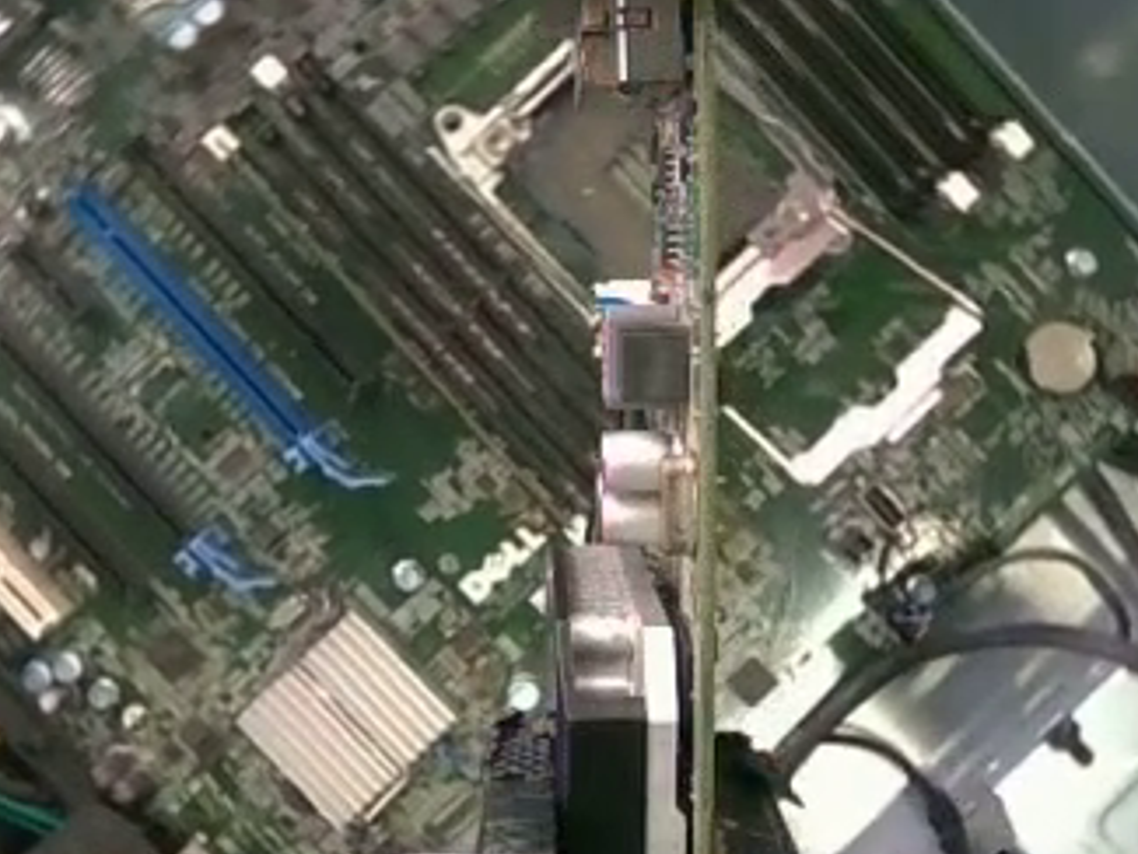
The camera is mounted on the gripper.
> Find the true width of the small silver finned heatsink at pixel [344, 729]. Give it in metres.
0.043 m.
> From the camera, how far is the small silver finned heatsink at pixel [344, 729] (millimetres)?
368 mm.
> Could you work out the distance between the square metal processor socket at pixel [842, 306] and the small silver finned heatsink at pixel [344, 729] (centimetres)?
17.7 cm.
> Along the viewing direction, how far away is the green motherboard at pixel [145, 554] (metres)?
0.374 m.
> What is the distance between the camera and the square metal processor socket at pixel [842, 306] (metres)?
0.381 m.
